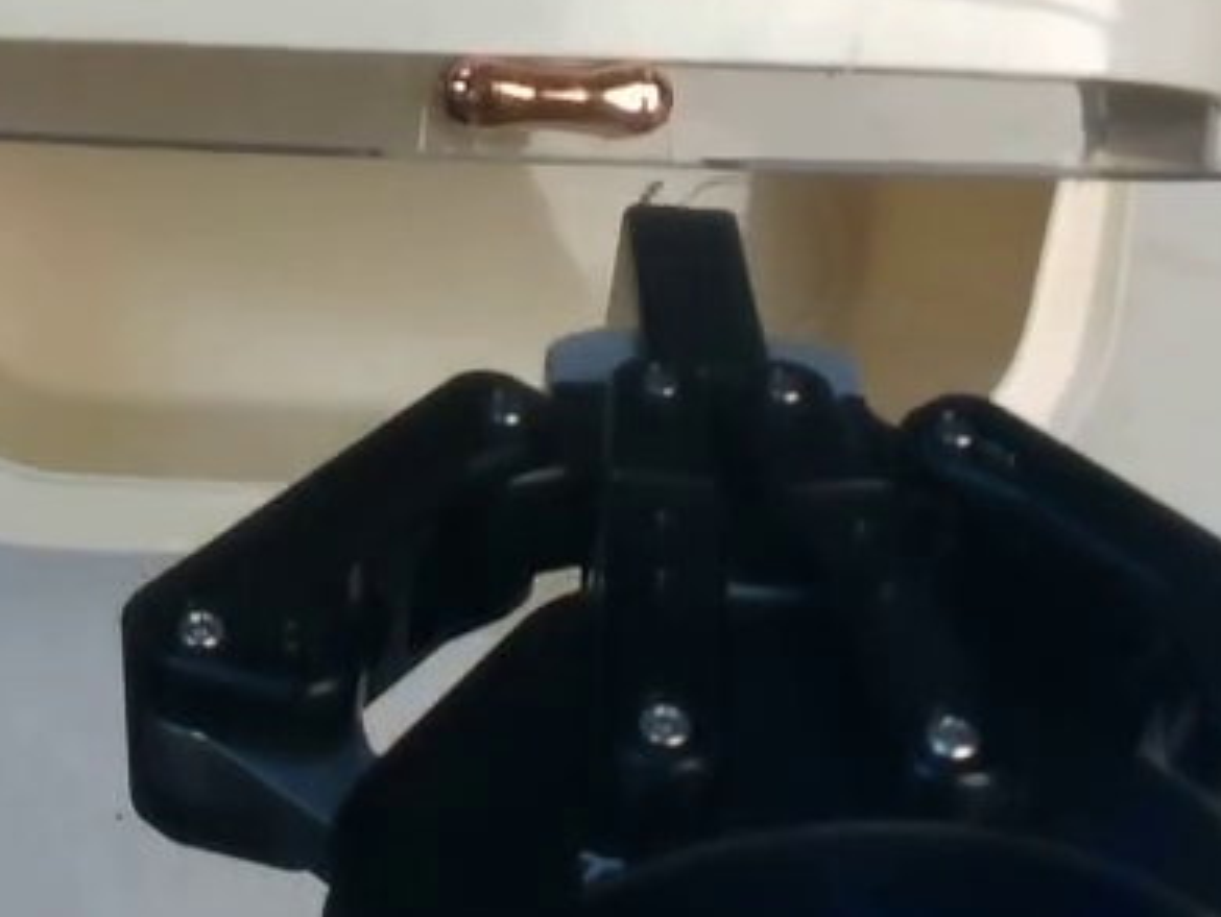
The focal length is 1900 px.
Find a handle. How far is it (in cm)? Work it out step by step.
Location: (549, 101)
Opposite edges: (439, 94), (671, 101)
Size in the image = √((671 − 439)² + (101 − 94)²) = 232 px
Actual size ≈ 4.4 cm
Distance from the camera = focal length × actual size ÷ size in the image = 1900 × 4.4 ÷ 232 = 36.0 cm
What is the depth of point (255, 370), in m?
0.633
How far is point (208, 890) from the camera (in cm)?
67.8
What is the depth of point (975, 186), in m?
0.542
